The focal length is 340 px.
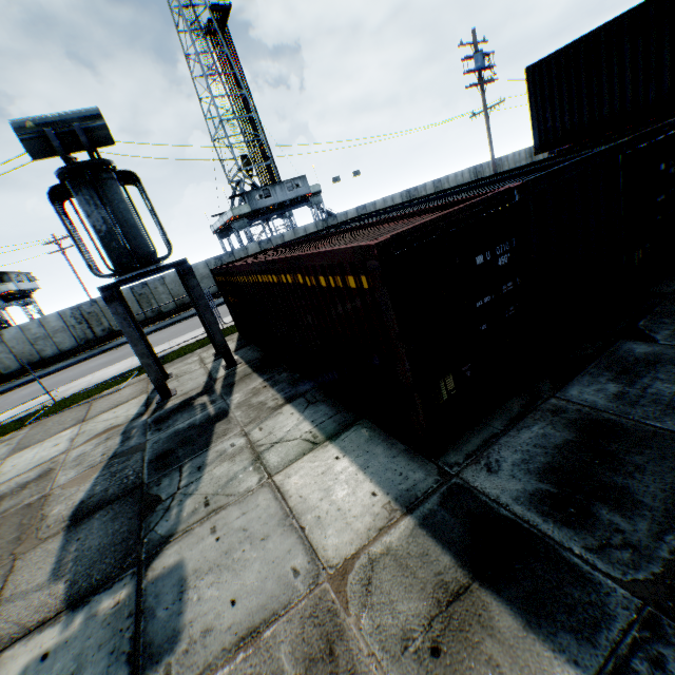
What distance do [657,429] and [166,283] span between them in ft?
98.8

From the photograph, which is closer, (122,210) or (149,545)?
(149,545)

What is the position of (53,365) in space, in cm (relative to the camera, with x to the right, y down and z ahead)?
(-2080, 205, 2470)

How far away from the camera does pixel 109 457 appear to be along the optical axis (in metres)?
7.90

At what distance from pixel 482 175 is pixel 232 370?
4381 centimetres

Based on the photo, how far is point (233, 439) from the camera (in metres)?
6.83

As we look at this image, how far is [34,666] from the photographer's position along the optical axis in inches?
147

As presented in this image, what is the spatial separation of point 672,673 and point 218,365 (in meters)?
11.5

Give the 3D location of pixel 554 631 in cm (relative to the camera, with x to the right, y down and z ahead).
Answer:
(168, 228, 262)

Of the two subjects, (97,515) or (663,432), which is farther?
(97,515)

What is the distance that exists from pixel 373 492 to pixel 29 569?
5536 millimetres

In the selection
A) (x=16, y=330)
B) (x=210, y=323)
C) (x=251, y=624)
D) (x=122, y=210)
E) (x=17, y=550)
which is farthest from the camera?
(x=16, y=330)

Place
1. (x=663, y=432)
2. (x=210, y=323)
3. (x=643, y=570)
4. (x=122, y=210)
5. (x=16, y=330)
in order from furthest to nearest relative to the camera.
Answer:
1. (x=16, y=330)
2. (x=210, y=323)
3. (x=122, y=210)
4. (x=663, y=432)
5. (x=643, y=570)

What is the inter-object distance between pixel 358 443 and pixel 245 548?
2140 millimetres

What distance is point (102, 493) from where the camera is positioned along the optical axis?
6555mm

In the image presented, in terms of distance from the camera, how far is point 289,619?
3.32 meters

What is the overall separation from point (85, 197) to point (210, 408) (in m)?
6.22

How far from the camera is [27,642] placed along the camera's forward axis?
13.2 ft

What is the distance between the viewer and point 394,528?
386cm

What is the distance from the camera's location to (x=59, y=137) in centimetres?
755

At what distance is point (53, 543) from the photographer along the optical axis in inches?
221

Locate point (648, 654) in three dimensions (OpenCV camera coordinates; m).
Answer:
(2.17, 2.21, 2.35)

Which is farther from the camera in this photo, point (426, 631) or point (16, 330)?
point (16, 330)
